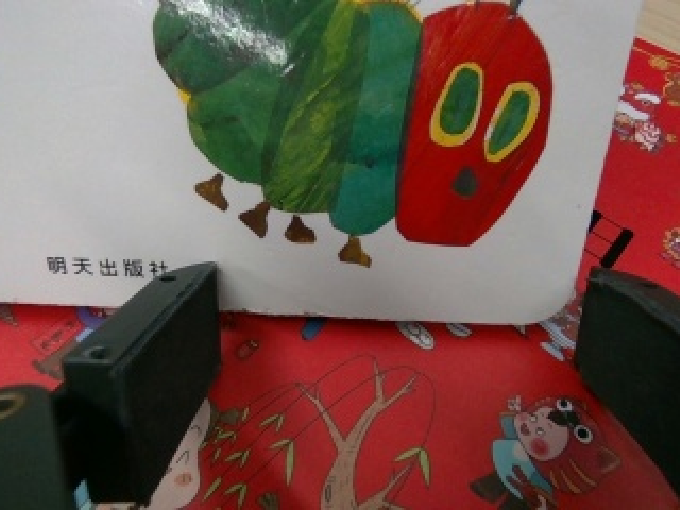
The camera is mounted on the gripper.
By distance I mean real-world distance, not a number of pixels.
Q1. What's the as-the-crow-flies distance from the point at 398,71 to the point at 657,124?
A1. 108 mm

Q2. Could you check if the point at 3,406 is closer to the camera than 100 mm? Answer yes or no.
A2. yes

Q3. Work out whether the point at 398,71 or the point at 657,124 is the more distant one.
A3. the point at 657,124

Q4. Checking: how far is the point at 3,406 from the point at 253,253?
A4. 43 mm

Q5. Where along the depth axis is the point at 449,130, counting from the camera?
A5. 77 mm

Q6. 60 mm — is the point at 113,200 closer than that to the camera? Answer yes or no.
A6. no

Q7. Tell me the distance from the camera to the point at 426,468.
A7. 90 mm

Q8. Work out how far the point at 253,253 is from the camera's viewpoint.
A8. 85 mm

